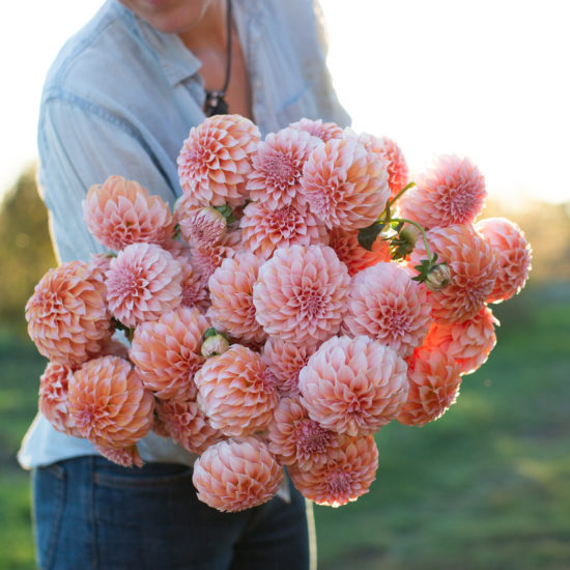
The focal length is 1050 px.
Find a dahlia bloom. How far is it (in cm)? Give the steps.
Pixel: (353, 386)
Edges: (298, 389), (406, 381)
Span in the image = sqrt((406 - 298)^2 + (389 - 381)^2) = 108 px
Physical span: about 10.2 cm
Distance = focal length * physical span / span in the image = 1050 * 10.2 / 108 = 99.2 cm
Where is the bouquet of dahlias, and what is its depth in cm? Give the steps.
Pixel: (275, 306)
Edges: (43, 376), (523, 239)
Span in the image = sqrt((523 - 43)^2 + (376 - 239)^2) = 499 px
Physical span: about 50.1 cm
Distance = focal length * physical span / span in the image = 1050 * 50.1 / 499 = 105.4 cm
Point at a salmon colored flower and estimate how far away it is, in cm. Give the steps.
Pixel: (69, 313)
Edges: (64, 363), (75, 261)
Span in the image = sqrt((75 - 64)^2 + (363 - 261)^2) = 103 px
Physical span: about 10.4 cm
Distance = focal length * physical span / span in the image = 1050 * 10.4 / 103 = 106.0 cm
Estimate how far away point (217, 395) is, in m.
1.005
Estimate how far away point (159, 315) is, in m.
1.054
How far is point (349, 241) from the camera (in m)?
1.068
